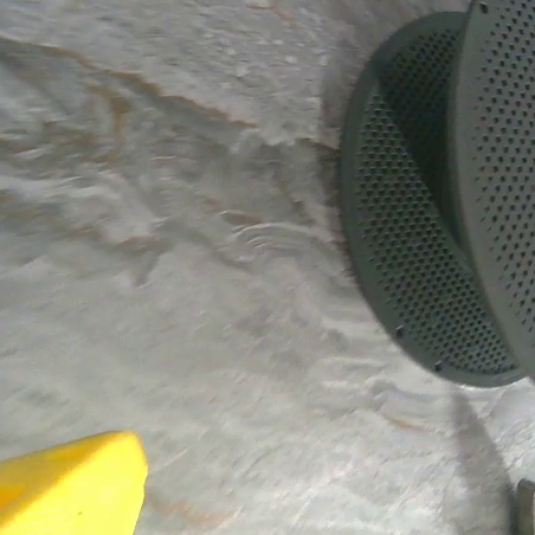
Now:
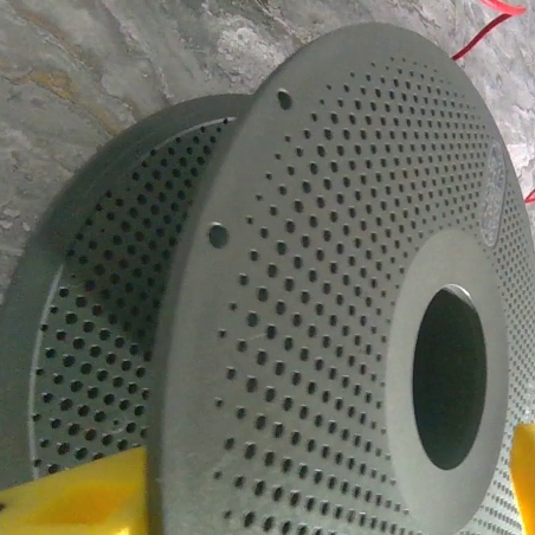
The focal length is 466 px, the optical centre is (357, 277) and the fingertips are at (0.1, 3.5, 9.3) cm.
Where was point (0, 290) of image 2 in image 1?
[352, 86]
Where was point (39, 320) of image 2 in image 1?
[364, 107]
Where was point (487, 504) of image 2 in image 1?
out of view
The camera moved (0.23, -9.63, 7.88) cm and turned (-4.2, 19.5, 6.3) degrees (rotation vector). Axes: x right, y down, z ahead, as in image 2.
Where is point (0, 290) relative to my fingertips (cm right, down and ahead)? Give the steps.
In image 1: (352, 86)
Lens distortion: small
Corrected for the turn = (352, 86) rotated by (4.2, -19.5, -6.3) degrees = (157, 40)
Shift in y = 40 - 290 = -250 px
Pixels from centre = 40 - 277 = -237 px
Depth = (focal length · move down - pixels from centre · move ahead) / shift = (466 · (-9.63) - (-237) · 7.88) / (-250) = (-4487.58 - (-1867.56)) / (-250) = -2620.02 / (-250) = 10.5 cm
Right of the camera ≈ -8.2 cm
Down from the camera ≈ 0.3 cm
From the fingertips = (right, down, depth) - fingertips = (-8.2, 0.3, 10.5) - (0.1, 3.5, 9.3) = (-8.3, -3.2, 1.2) cm
Between the fingers? no
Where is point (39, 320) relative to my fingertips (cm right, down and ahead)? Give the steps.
In image 1: (364, 107)
Lens distortion: small
Corrected for the turn = (364, 107) rotated by (4.2, -19.5, -6.3) degrees = (174, 64)
Shift in y = 64 - 320 = -256 px
Pixels from centre = 64 - 277 = -213 px
Depth = (focal length · move down - pixels from centre · move ahead) / shift = (466 · (-9.63) - (-213) · 7.88) / (-256) = (-4487.58 - (-1678.44)) / (-256) = -2809.14 / (-256) = 11.0 cm
Right of the camera = (x - centre x) · depth / focal length = (39 - 357) · 11.0 / 466 = -7.5 cm
Down from the camera = (y - centre y) · depth / focal length = (320 - 277) · 11.0 / 466 = 1.0 cm
From the fingertips = (right, down, depth) - fingertips = (-7.5, 1.0, 11.0) - (0.1, 3.5, 9.3) = (-7.6, -2.5, 1.7) cm
Between the fingers? no
